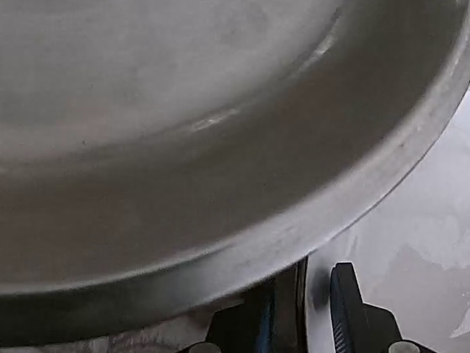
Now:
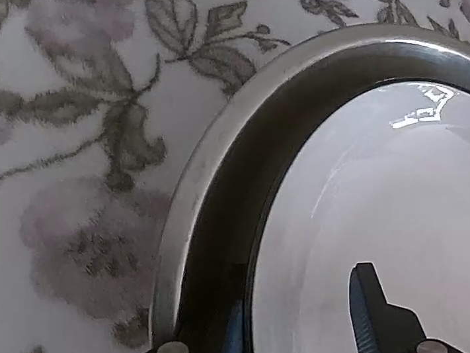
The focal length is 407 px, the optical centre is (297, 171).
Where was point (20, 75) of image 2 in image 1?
out of view
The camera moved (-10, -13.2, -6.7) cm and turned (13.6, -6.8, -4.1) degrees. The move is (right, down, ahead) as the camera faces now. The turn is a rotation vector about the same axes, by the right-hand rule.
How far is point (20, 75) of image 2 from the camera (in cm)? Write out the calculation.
In image 1: out of view, so can't triangulate
Depth ≈ 14.6 cm
